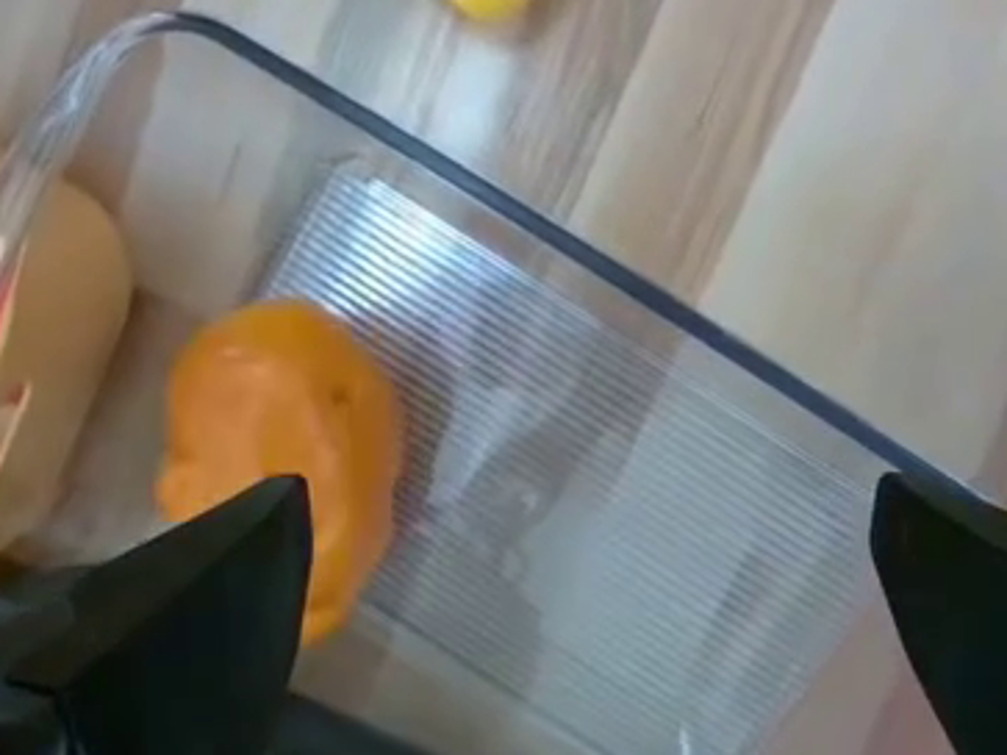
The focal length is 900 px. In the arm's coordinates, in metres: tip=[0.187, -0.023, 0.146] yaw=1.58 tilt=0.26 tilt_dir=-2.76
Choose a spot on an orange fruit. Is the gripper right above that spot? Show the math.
Orange fruit: at (281, 445)
Going straight down, the gripper lands at: (600, 375)
Error right in the picture ≈ -0.077 m
Error up in the picture ≈ -0.011 m
Picture right, in the arm's axes = (cos(yaw), sin(yaw)) = (cos(1.58), sin(1.58)) = (-0.009, 1.000)
Picture up, in the arm's axes = (-sin(yaw), cos(yaw)) = (-1.000, -0.009)
Move = error right × picture right + error up × picture up = -0.077 × (-0.009, 1.000) + (-0.011) × (-1.000, -0.009) = (0.012, -0.077) m
Target = tip + move = (0.187, -0.023) + (0.012, -0.077) = (0.199, -0.100) m
Distance to move = √(0.012² + (-0.077)²) = 0.078 m
Lined up (within 0.02 m)? 0.078 ≥ 0.02, so no
